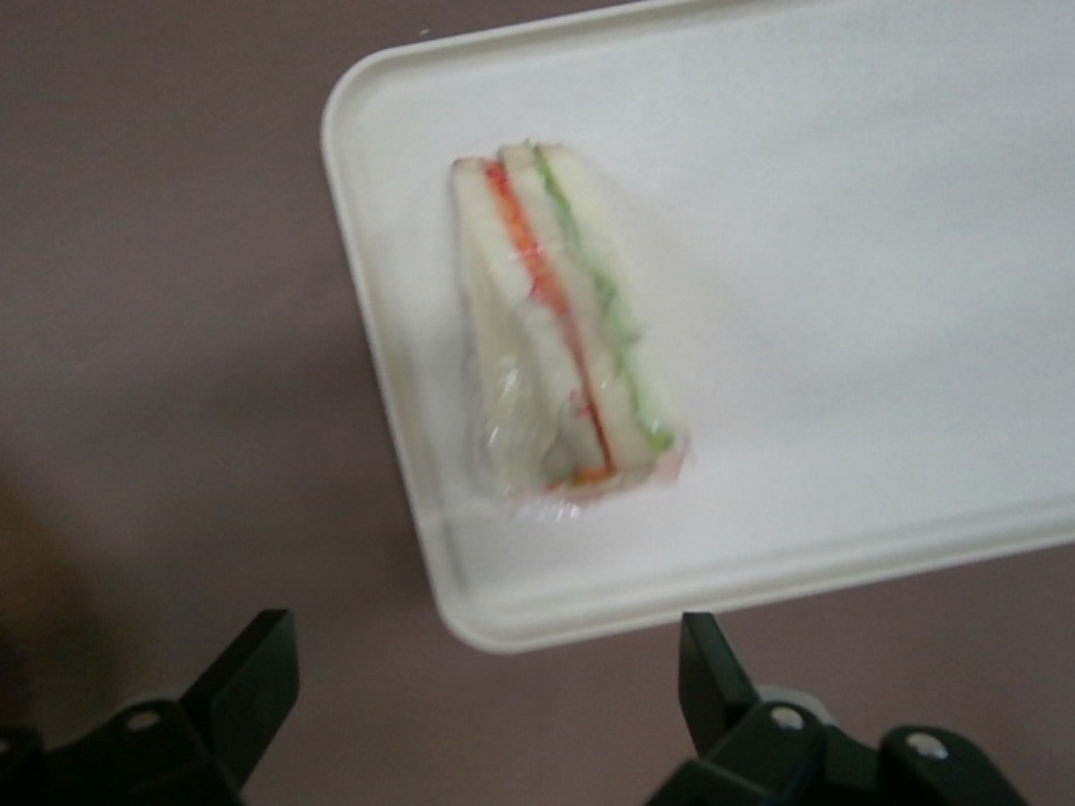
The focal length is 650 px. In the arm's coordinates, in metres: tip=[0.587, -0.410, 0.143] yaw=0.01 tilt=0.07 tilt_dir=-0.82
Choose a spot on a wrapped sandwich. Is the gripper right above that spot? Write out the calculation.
Wrapped sandwich: pixel (561, 328)
Going straight down, the gripper lands at: (499, 463)
Offset right in the image ≈ 0.028 m
Offset up in the image ≈ 0.061 m
Image right, in the arm's axes = (cos(yaw), sin(yaw)) = (cos(0.01), sin(0.01)) = (1.000, 0.010)
Image up, in the arm's axes = (-sin(yaw), cos(yaw)) = (-0.010, 1.000)
Move = offset right × image right + offset up × image up = 0.028 × (1.000, 0.010) + 0.061 × (-0.010, 1.000) = (0.027, 0.061) m
New position = tip + move = (0.587, -0.410) + (0.027, 0.061) = (0.614, -0.349) m
Distance to move = √(0.027² + 0.061²) = 0.067 m
Lined up (within 0.02 m)? 0.067 ≥ 0.02, so no
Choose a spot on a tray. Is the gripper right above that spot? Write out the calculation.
Tray: pixel (839, 252)
Going straight down, the gripper lands at: (499, 463)
Offset right in the image ≈ 0.152 m
Offset up in the image ≈ 0.091 m
Image right, in the arm's axes = (cos(yaw), sin(yaw)) = (cos(0.01), sin(0.01)) = (1.000, 0.010)
Image up, in the arm's axes = (-sin(yaw), cos(yaw)) = (-0.010, 1.000)
Move = offset right × image right + offset up × image up = 0.152 × (1.000, 0.010) + 0.091 × (-0.010, 1.000) = (0.151, 0.093) m
New position = tip + move = (0.587, -0.410) + (0.151, 0.093) = (0.738, -0.317) m
Distance to move = √(0.151² + 0.093²) = 0.177 m
Lined up (within 0.02 m)? 0.177 ≥ 0.02, so no
